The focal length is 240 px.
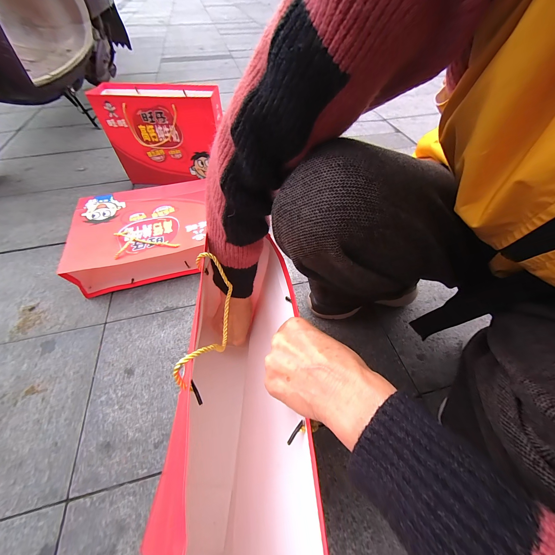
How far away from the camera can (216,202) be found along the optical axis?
25.7 centimetres

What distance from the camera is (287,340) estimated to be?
0.21 meters

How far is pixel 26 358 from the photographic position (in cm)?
47.7

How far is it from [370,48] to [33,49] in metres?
1.52

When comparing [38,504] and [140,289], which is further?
[140,289]

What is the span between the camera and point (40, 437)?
1.305 ft

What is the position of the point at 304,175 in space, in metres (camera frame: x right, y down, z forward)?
(0.023, -0.086, 0.200)

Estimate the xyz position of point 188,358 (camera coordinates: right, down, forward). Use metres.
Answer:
(-0.072, 0.065, 0.192)

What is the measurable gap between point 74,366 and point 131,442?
19.9 centimetres

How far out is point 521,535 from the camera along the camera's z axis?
10.4cm

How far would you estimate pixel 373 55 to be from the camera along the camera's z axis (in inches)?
5.67

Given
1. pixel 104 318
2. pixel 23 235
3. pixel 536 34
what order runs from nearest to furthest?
pixel 536 34 → pixel 104 318 → pixel 23 235

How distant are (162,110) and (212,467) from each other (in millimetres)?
844

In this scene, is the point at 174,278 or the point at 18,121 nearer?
the point at 174,278

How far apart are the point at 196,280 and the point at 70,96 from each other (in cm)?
115.1

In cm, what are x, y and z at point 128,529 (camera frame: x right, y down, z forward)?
(-20.9, 35.5, 33.3)

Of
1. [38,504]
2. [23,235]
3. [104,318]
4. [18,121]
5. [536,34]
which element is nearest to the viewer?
[536,34]

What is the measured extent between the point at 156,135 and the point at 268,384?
81.5 centimetres

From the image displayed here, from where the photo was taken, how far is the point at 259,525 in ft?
0.81

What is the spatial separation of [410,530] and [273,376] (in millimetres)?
120

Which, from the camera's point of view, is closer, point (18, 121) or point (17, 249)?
point (17, 249)

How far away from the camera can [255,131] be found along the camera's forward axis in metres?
0.19

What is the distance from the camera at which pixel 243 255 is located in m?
0.31
